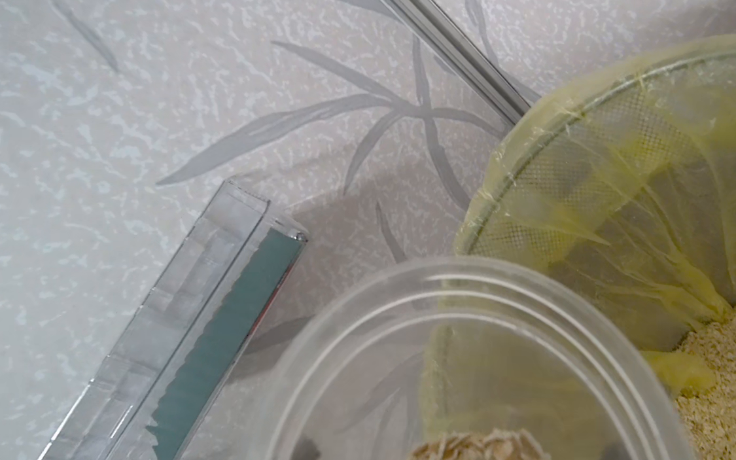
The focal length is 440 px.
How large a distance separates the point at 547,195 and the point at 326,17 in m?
0.376

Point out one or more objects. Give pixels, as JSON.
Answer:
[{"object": "slim clear jar", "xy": [454, 300]}]

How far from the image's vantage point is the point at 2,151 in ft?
1.494

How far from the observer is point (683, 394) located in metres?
0.360

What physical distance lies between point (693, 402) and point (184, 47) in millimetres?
591

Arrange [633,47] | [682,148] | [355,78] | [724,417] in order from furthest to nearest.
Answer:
1. [355,78]
2. [633,47]
3. [724,417]
4. [682,148]

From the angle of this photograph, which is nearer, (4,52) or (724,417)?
(724,417)

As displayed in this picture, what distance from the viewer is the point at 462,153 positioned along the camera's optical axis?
64.4 centimetres

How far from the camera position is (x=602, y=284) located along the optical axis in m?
0.325

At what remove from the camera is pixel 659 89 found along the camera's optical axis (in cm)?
22.5

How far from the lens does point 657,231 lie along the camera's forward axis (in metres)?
0.302

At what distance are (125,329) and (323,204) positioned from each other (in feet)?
0.763

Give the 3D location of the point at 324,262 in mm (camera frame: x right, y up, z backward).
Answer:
(-49, -37, -586)

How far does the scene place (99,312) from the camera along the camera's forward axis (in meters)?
0.501

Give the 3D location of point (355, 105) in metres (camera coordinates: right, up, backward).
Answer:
(-0.012, 0.149, -0.573)

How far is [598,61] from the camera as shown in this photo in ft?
1.569

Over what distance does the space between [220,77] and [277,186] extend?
0.124 m

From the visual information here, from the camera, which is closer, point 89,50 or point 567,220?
point 567,220
